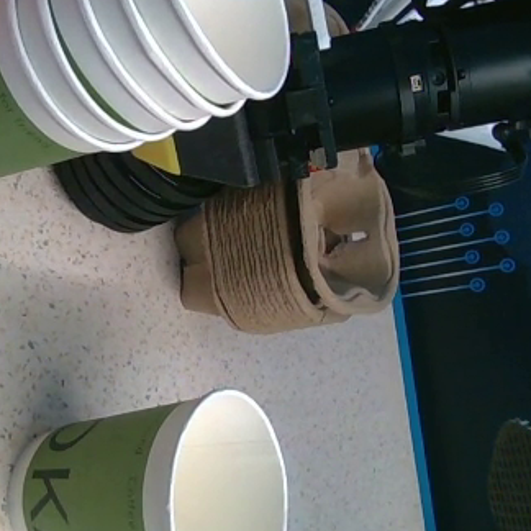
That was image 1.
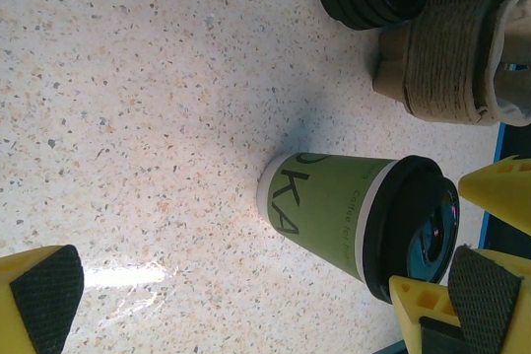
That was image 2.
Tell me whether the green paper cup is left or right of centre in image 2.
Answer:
right
